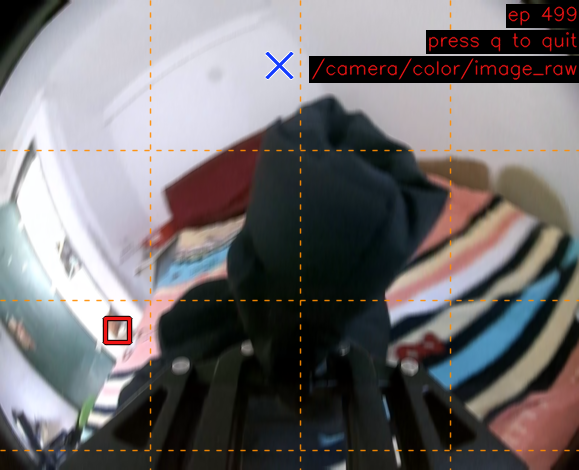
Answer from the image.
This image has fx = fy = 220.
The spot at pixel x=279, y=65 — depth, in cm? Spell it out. One hundred twenty-eight centimetres.
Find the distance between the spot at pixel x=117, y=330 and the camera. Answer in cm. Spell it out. Two hundred seven centimetres.
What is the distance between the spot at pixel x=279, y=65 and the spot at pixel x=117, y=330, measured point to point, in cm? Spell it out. Three hundred forty centimetres.
